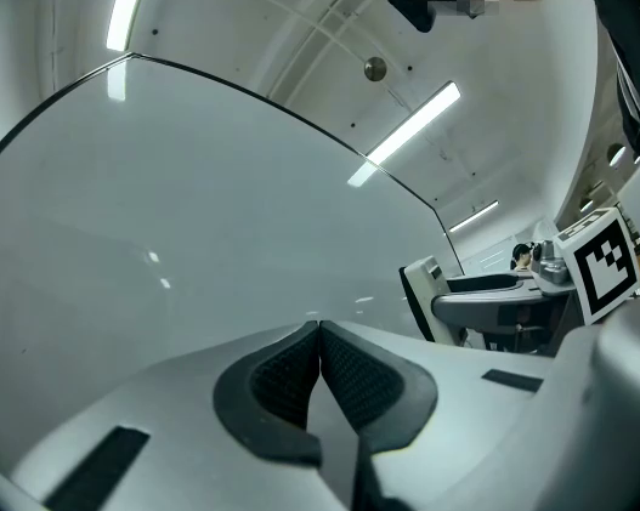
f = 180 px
> Which has the larger depth value, point (434, 159) or the whiteboard located at (141, 219)?
point (434, 159)
> Where along the depth axis is point (347, 227), counting from the camera? (in inches)
11.8
> How far into the scene is point (443, 363), counting from the camera? (in inches)
2.4
